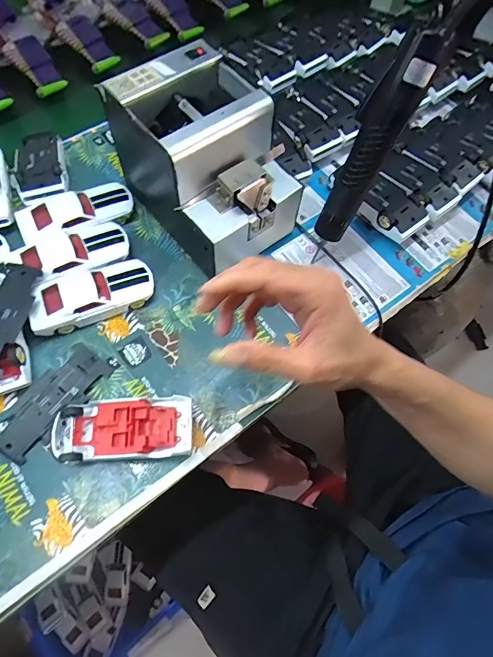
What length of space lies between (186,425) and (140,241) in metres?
0.237

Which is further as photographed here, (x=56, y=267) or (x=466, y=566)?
(x=56, y=267)

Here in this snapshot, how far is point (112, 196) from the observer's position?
48.6 centimetres

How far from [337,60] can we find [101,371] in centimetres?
58.3

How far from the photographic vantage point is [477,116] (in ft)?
1.894

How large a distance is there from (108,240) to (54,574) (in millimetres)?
336

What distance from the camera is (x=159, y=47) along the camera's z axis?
2.075 feet

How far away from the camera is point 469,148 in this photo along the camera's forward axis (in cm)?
53.6

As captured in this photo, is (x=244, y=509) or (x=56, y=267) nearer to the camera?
(x=56, y=267)

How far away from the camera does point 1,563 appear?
343 millimetres

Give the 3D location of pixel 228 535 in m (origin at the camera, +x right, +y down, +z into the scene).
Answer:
(-0.024, 0.276, 0.532)

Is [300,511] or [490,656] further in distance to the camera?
[300,511]

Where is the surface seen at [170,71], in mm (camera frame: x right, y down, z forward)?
(-76, -255, 397)

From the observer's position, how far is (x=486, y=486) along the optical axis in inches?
14.59

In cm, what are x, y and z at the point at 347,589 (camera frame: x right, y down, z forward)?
(11.1, 28.7, 43.9)

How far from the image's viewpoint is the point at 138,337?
435 millimetres

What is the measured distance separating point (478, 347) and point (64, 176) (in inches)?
49.07

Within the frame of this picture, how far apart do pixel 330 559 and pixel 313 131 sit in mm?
542

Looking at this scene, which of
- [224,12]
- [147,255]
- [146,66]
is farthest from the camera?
[224,12]

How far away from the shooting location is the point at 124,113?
0.378 metres

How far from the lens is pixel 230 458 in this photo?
3.559 ft

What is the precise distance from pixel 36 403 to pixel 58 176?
0.264 meters

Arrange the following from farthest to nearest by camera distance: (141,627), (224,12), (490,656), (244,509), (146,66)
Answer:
(141,627)
(224,12)
(244,509)
(146,66)
(490,656)
